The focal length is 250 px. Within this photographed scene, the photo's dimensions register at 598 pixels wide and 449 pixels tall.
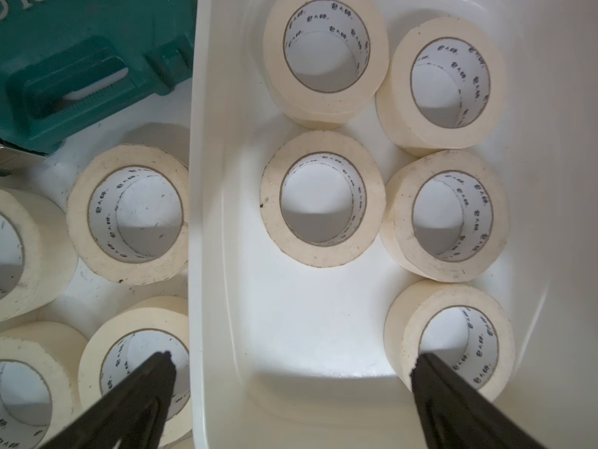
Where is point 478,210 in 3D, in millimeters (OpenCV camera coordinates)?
(184, -13, 261)

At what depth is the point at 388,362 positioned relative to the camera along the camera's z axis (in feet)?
0.882

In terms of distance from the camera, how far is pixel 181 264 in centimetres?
21.8

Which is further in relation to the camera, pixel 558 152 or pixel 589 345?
pixel 558 152

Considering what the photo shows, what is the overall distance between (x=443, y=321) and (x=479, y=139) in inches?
6.98

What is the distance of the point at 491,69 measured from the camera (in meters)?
0.243

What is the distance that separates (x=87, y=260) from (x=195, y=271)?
0.122m

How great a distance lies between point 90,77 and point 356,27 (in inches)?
10.05

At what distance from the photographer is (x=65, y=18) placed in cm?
19.4

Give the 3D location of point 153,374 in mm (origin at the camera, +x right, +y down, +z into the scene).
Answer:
(-48, 46, 81)

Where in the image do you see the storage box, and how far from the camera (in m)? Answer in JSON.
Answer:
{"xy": [286, 330], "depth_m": 0.259}

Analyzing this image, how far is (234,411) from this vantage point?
0.699 feet

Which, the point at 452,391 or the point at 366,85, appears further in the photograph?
the point at 366,85

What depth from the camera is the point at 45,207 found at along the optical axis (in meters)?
0.228

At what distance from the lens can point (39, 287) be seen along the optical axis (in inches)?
8.24

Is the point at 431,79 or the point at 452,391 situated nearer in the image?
the point at 452,391

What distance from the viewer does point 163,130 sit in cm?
25.1

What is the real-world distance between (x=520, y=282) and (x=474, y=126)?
16.9cm
